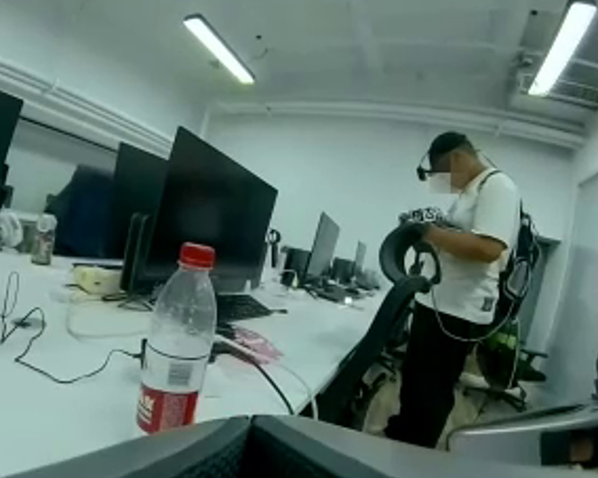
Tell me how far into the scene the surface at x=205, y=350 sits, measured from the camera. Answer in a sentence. From the lens, the surface at x=205, y=350 is about 0.28 meters away.
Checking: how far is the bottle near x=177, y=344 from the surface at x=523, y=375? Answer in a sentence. The actual distance between the bottle near x=177, y=344 and the surface at x=523, y=375 is close to 3.19 meters.
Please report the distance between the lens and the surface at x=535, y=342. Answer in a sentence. From where the picture was taken, the surface at x=535, y=342 is about 3.09 meters away.
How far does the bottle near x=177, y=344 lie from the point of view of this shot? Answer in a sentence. Seen from the camera, the bottle near x=177, y=344 lies at a depth of 0.27 meters.
